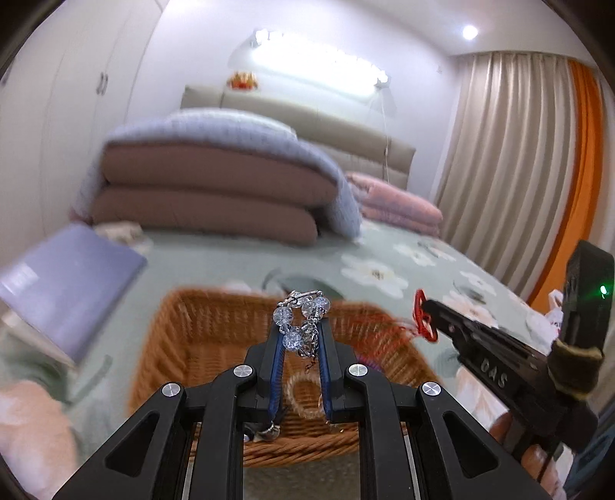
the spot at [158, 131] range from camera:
16 in.
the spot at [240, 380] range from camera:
3 in.
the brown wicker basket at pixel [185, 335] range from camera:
9 in.
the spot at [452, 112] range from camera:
69 in.
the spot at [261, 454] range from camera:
5 in.
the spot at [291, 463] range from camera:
5 in.
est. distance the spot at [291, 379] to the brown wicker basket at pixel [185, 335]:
5 in.
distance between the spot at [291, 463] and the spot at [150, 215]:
22 in.
